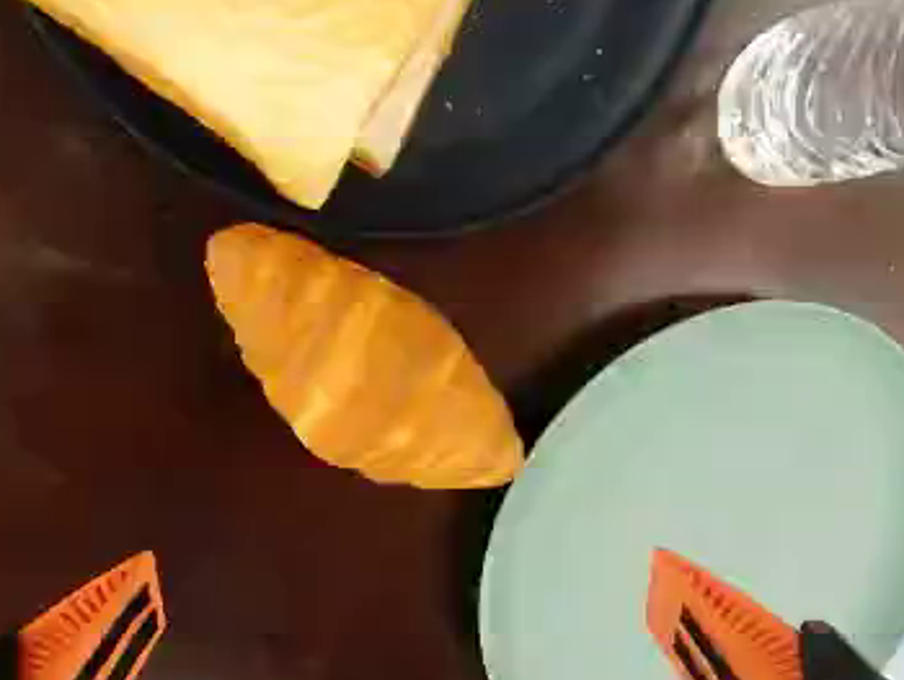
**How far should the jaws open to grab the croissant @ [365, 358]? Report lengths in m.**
0.064 metres.

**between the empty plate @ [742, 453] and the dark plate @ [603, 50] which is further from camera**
The empty plate.

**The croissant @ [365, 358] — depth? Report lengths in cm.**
20.4 centimetres.

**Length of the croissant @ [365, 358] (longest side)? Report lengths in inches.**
5.2 inches.

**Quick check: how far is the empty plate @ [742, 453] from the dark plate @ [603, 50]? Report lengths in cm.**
18.8 centimetres.

